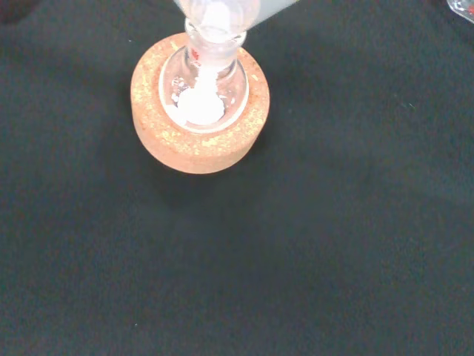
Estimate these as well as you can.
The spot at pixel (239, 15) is 11.9 cm above the tabletop.
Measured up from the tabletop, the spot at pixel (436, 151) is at 0.0 cm.
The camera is 25.9 cm above the tabletop.
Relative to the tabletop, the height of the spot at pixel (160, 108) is 3.1 cm.
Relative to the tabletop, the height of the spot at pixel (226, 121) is 3.0 cm.
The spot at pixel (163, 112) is 3.2 cm above the tabletop.
